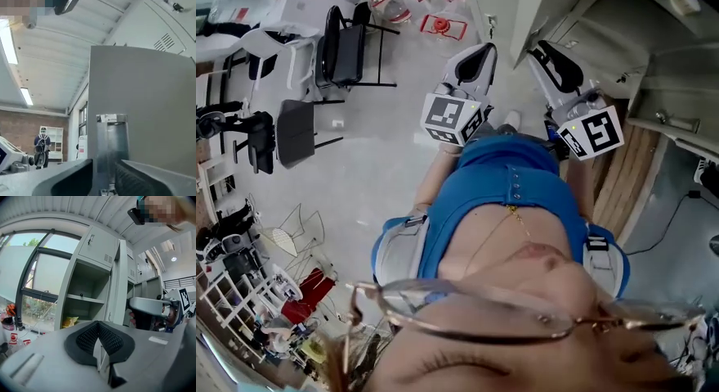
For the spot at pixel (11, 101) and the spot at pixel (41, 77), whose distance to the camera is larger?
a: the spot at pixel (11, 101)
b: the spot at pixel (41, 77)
a
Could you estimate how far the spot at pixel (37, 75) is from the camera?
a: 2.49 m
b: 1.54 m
a
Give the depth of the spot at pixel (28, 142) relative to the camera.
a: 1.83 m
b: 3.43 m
b
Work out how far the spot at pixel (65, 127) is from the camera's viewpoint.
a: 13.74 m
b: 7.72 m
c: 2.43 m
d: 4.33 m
d
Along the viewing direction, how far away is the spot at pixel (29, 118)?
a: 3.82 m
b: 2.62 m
a
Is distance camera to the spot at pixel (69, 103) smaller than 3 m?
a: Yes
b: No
b
